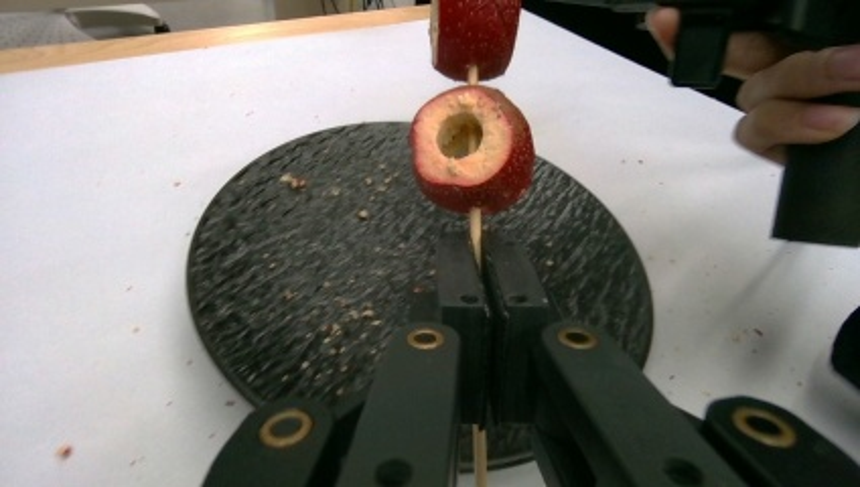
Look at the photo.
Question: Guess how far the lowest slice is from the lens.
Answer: 0.102 meters

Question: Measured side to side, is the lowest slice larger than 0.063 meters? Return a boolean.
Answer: false

